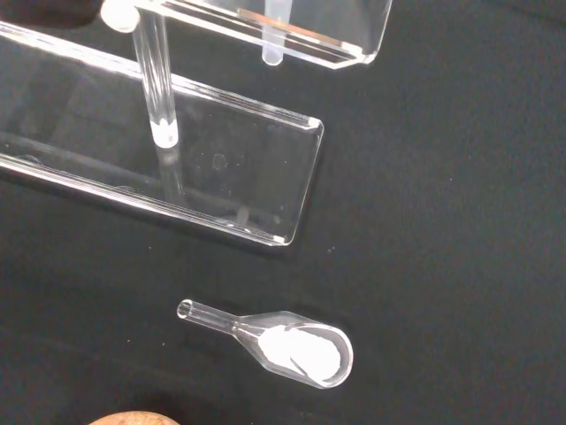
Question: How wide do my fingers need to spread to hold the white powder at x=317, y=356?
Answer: 2.4cm

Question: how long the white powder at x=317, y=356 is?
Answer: 5.0cm

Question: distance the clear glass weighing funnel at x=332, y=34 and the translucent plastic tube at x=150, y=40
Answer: 11.1cm

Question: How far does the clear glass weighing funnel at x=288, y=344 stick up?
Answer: 2.0cm

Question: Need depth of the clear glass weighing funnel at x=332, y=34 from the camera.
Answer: 18.5cm

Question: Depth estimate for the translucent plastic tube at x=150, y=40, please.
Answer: 25.9cm

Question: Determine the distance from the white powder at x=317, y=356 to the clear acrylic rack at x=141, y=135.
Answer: 18.4cm

